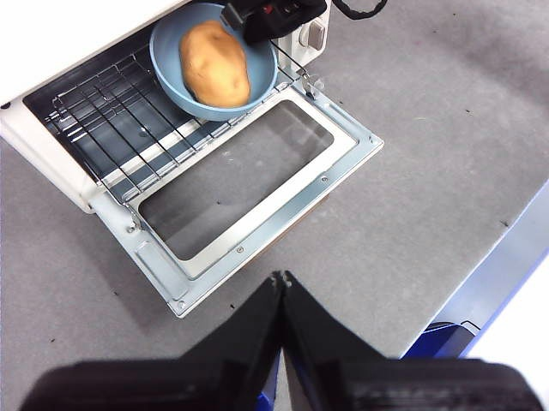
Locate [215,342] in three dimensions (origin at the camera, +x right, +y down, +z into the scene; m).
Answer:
(-0.014, 0.030, 0.084)

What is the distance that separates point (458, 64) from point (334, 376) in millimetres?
595

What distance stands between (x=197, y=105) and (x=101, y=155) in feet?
0.500

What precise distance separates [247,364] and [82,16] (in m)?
0.303

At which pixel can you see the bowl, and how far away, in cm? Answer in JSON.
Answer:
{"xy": [170, 62], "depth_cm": 41.6}

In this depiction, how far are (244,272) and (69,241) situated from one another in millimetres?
204

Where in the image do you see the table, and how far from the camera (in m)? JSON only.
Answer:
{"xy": [413, 129], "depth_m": 0.504}

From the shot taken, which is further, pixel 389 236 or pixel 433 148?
pixel 433 148

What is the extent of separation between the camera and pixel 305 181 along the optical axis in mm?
428

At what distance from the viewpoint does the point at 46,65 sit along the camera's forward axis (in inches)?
11.17

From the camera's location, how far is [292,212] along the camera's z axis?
0.409 meters

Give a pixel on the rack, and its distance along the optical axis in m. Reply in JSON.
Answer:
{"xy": [111, 116], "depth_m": 0.486}

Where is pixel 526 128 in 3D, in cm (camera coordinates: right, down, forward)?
(31.5, -9.9, 50.1)

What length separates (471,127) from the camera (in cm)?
50.3

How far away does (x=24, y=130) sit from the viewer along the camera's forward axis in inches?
11.84

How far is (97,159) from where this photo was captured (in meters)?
0.461

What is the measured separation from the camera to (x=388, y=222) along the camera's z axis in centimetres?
44.8

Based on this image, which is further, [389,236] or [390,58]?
[390,58]

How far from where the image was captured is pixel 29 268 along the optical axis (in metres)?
0.432

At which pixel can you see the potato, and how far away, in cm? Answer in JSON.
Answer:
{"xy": [214, 64], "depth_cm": 38.9}

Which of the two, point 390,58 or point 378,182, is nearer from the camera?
point 378,182
